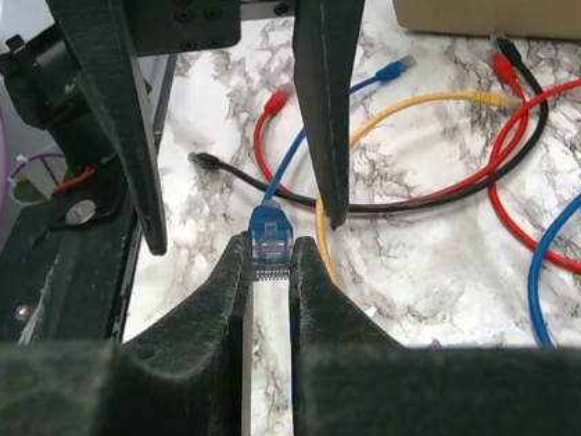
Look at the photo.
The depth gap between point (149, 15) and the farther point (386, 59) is 0.362 m.
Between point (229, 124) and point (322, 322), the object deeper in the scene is point (229, 124).
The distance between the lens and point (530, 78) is 0.450 m.
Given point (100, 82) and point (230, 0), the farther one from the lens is point (230, 0).
